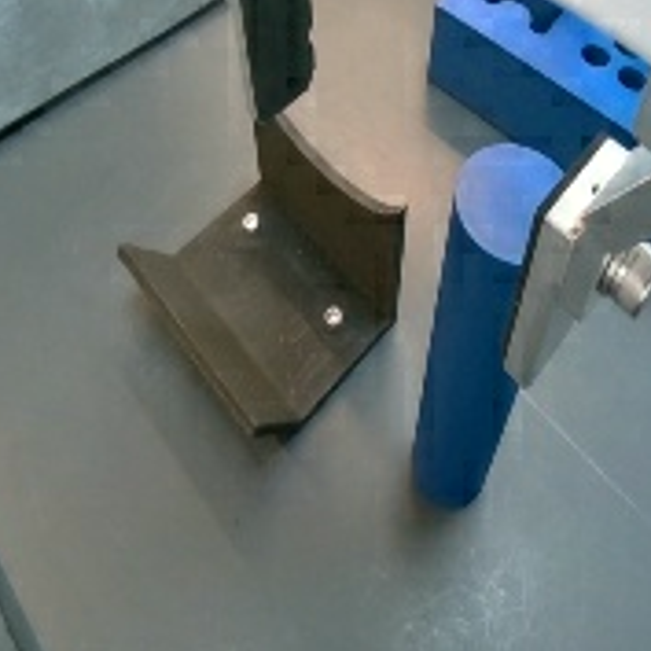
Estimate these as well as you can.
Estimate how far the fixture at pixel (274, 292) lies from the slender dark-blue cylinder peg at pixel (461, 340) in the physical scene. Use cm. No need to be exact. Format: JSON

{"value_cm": 16}

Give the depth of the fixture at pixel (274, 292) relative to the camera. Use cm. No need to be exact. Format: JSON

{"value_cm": 35}

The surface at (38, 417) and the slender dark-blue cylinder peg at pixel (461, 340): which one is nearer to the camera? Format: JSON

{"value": "slender dark-blue cylinder peg at pixel (461, 340)"}

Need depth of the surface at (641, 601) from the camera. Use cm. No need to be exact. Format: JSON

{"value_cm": 27}

